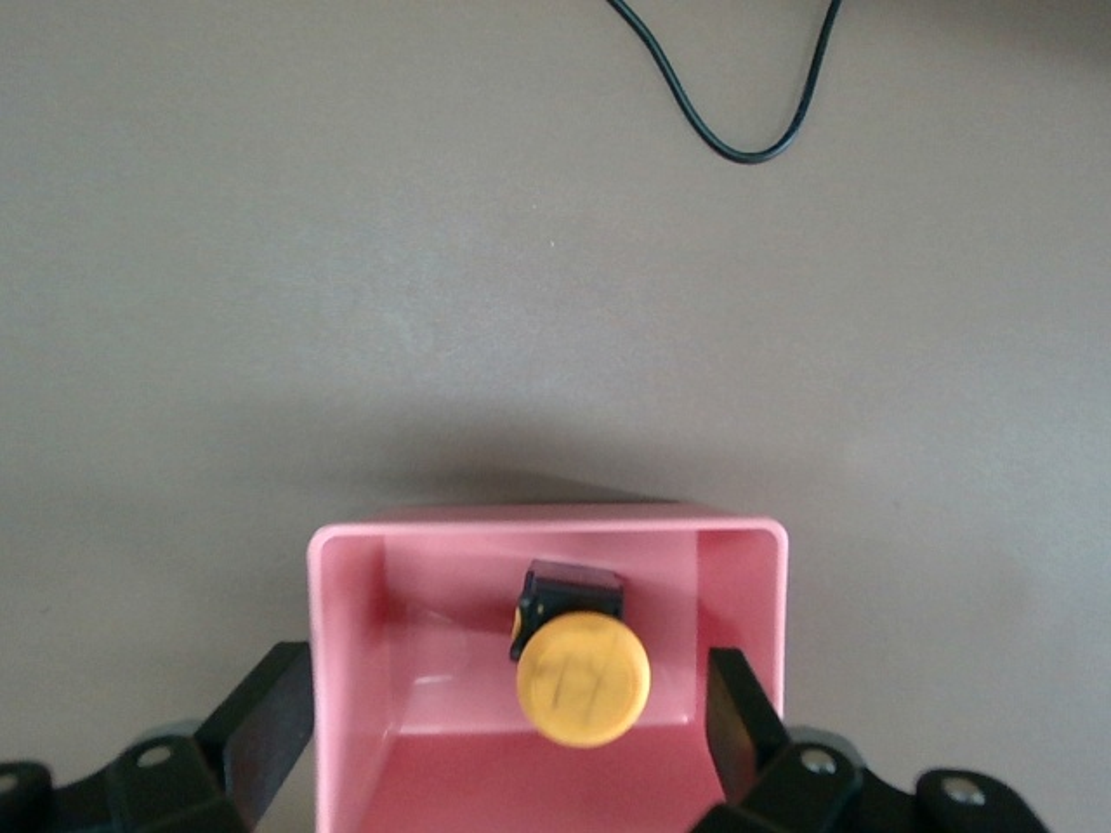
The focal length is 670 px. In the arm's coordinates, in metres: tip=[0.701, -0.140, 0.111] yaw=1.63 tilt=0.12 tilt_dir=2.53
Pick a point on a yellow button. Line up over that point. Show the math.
Yellow button: at (582, 677)
Spot straight below the gripper: (511, 563)
Offset right in the picture ≈ 0.019 m
Offset up in the picture ≈ -0.015 m
Picture right, in the arm's axes = (cos(yaw), sin(yaw)) = (cos(1.63), sin(1.63)) = (-0.059, 0.998)
Picture up, in the arm's axes = (-sin(yaw), cos(yaw)) = (-0.998, -0.059)
Move = offset right × picture right + offset up × picture up = 0.019 × (-0.059, 0.998) + (-0.015) × (-0.998, -0.059) = (0.014, 0.020) m
Target = tip + move = (0.701, -0.140) + (0.014, 0.020) = (0.715, -0.120) m
Distance to move = √(0.014² + 0.020²) = 0.024 m
Already lined up (within 0.02 m)? 0.024 ≥ 0.02, so no
